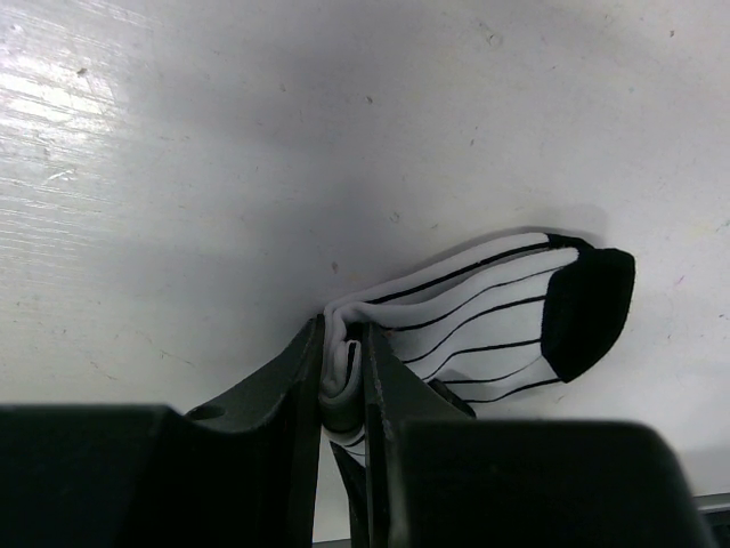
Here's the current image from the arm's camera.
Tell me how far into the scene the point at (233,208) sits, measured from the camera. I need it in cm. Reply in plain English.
Along the camera's viewing axis, the point at (233,208) is 12.2 cm out.
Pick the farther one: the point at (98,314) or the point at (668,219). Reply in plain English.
Between the point at (98,314) and the point at (668,219), the more distant from the lens is the point at (668,219).
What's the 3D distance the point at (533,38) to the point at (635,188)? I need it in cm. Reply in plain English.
distance from the point at (533,38) to the point at (635,188) is roughly 7.4 cm
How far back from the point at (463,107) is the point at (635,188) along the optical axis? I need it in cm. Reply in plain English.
Depth-wise, the point at (635,188) exceeds the point at (463,107) by 3.5 cm.
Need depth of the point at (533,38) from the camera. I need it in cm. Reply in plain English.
The point at (533,38) sits 11.9 cm from the camera.
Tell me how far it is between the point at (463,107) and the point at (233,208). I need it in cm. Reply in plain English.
Going straight from the point at (463,107) to the point at (233,208) covers 7.0 cm.
